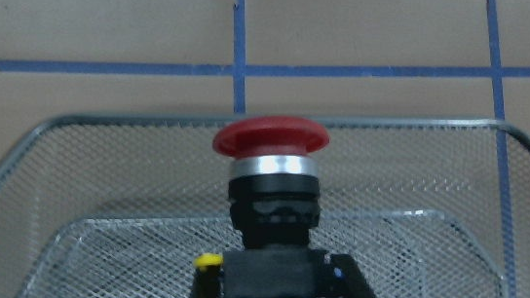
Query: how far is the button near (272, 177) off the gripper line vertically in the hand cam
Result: 3.8 cm up
